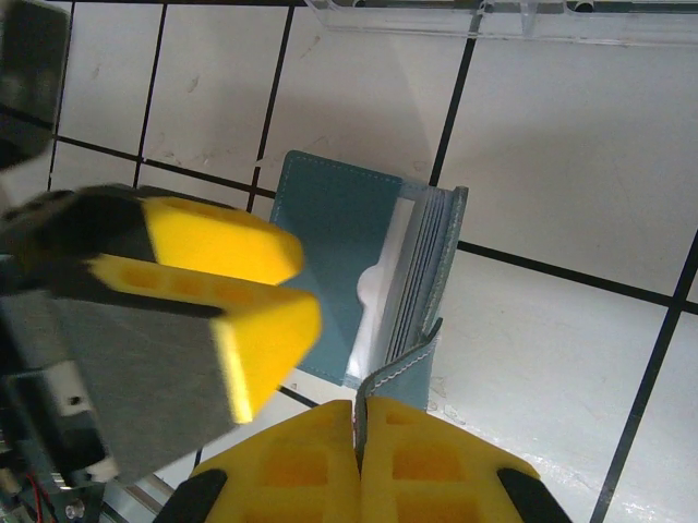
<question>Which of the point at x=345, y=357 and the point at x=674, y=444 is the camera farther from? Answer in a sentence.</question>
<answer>It would be the point at x=345, y=357.</answer>
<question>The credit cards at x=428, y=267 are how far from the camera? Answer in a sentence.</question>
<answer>It's roughly 18.8 cm from the lens.</answer>
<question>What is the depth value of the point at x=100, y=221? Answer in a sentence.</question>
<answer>That's 15.6 cm.</answer>
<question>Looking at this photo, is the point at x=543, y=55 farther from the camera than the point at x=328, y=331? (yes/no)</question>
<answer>no</answer>
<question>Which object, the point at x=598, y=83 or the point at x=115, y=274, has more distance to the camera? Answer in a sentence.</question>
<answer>That's the point at x=598, y=83.</answer>
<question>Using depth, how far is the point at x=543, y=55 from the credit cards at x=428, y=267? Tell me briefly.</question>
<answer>About 9.7 cm, straight-line.</answer>
